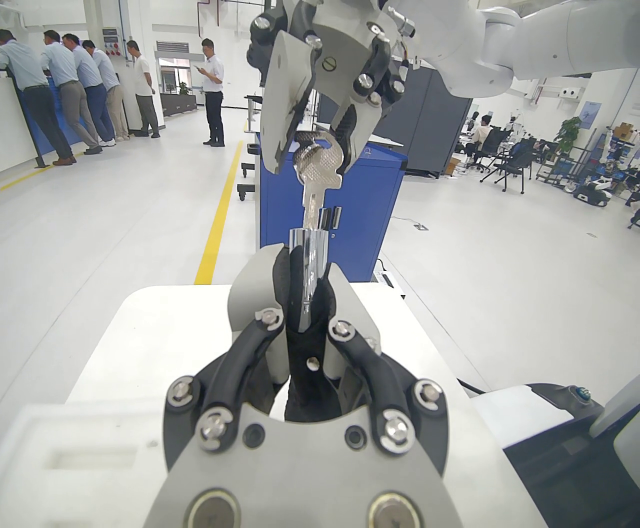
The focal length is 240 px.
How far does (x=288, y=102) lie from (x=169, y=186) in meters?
3.06

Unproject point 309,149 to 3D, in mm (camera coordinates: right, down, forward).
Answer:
(1, -57, 115)

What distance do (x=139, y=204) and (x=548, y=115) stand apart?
325.38 inches

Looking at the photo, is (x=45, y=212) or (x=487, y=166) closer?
(x=45, y=212)

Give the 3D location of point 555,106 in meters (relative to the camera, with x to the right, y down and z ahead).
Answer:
(5.681, -3.686, 4.835)

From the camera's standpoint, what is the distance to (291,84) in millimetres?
95

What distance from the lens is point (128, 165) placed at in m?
3.13

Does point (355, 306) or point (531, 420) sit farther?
point (531, 420)

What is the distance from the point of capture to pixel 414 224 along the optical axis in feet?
8.59

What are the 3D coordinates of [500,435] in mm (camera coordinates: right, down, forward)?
(477, 410, 546)

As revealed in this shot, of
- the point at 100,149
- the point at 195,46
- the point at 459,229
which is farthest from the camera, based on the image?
the point at 195,46

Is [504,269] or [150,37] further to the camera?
[150,37]

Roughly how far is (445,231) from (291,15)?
112.83 inches

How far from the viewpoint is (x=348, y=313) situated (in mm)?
93

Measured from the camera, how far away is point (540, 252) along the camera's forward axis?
2366mm

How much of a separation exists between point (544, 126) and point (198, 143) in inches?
304.10

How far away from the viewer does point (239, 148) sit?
440.0cm

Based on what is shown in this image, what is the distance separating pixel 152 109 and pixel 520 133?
302.01 inches

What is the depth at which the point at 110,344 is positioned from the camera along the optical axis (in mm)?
384

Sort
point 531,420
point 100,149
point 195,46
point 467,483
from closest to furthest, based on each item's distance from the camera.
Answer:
point 467,483 → point 531,420 → point 100,149 → point 195,46

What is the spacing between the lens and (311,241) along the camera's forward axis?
108mm

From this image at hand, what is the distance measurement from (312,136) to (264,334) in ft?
0.31

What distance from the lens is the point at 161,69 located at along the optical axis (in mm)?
5167
